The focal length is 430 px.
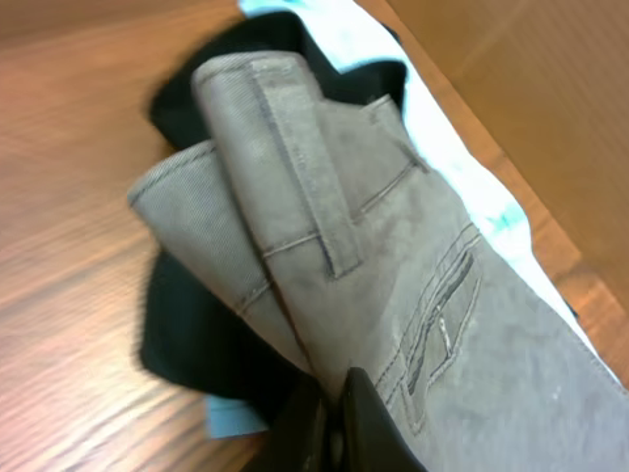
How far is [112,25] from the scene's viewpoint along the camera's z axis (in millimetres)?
336

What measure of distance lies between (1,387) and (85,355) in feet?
0.137

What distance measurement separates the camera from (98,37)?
1.080 feet

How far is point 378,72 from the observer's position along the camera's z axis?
11.15 inches

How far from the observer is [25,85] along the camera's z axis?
0.300 metres

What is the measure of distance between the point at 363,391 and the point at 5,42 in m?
0.362

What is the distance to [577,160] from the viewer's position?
35.6cm

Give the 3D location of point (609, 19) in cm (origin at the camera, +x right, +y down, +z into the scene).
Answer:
(21.3, -15.6, 29.3)

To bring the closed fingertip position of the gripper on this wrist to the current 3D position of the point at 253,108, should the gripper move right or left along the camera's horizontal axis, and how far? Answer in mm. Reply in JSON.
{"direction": "left", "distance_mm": 21}

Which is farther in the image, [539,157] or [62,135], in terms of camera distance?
[539,157]

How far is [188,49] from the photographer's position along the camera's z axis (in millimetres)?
348

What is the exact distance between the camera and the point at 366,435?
0.204 feet

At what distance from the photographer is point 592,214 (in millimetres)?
366

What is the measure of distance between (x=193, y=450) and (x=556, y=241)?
0.348 meters

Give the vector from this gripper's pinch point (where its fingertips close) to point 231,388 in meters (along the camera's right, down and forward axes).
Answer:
(-0.054, 0.058, 0.164)

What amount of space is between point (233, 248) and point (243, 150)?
0.028 m

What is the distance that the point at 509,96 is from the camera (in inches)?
14.98

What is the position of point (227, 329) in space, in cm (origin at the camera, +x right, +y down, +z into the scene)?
(-5.3, 5.7, 26.2)

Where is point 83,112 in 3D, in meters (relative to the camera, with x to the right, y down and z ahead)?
(-0.163, -0.087, 0.305)

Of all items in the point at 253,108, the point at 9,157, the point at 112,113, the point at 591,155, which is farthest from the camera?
the point at 591,155

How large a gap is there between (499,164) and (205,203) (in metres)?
0.357

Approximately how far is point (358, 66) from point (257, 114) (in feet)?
0.623

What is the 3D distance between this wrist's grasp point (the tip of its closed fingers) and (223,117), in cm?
7.5

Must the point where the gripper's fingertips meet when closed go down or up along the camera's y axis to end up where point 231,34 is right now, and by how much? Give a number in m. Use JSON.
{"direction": "up", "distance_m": 0.171}

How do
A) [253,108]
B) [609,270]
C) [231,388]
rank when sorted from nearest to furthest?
[253,108] → [231,388] → [609,270]
